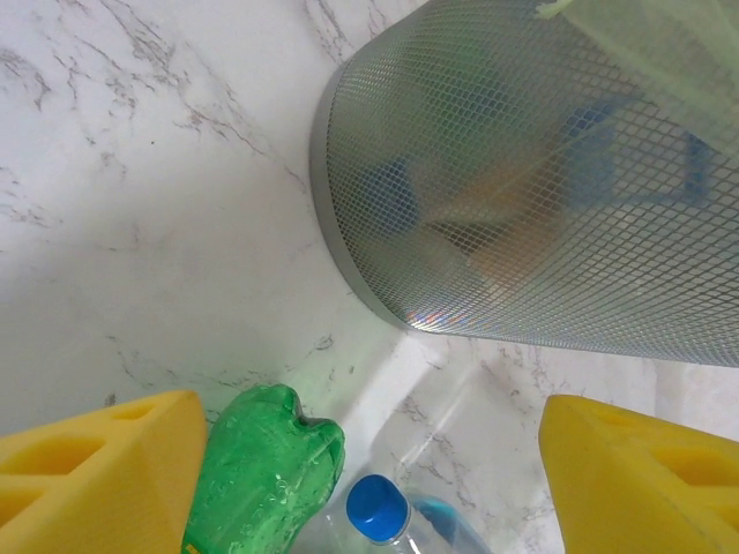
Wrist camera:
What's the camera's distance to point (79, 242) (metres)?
0.19 metres
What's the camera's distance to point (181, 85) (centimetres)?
22 centimetres
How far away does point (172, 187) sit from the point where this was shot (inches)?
8 inches
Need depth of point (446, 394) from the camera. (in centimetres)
35 centimetres
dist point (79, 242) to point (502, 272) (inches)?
7 inches
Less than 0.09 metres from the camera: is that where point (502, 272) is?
no
